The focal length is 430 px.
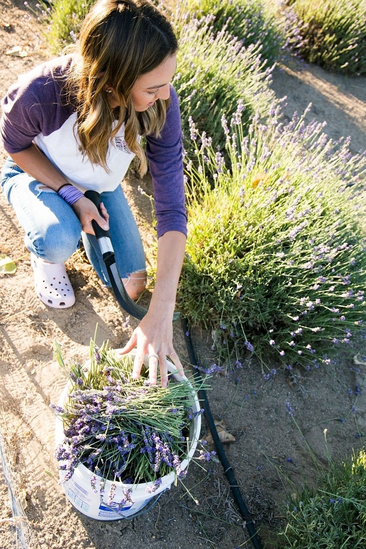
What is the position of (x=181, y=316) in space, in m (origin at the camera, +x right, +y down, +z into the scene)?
(-0.01, 0.21, 2.16)

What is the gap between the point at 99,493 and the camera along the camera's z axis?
1318 millimetres

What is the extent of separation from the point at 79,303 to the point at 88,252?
0.85ft

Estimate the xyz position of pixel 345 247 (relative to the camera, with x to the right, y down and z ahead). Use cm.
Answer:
(79, -13, 209)

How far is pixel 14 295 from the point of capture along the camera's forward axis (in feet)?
6.79

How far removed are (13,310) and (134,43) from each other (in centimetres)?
130

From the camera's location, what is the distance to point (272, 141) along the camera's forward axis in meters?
2.54

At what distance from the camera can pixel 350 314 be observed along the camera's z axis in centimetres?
220

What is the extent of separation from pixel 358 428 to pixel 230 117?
205 centimetres

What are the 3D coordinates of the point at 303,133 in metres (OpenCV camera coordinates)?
(0.66, -0.78, 2.35)

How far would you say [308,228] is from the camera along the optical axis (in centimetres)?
213

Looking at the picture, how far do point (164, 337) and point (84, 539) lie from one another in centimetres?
80

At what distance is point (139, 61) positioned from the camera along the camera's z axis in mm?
1340

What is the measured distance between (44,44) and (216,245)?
7.28 ft

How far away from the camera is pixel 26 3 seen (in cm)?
313

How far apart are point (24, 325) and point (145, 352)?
0.81 metres

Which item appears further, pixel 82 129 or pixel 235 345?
pixel 235 345

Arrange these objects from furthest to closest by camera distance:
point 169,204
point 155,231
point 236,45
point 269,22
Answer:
point 269,22, point 236,45, point 155,231, point 169,204

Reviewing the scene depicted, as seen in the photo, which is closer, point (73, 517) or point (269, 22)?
point (73, 517)

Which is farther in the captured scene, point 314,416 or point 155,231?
point 155,231

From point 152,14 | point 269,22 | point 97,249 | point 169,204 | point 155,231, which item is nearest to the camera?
point 152,14

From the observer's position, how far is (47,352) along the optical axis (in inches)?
76.2

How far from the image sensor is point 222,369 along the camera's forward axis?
2.10 metres
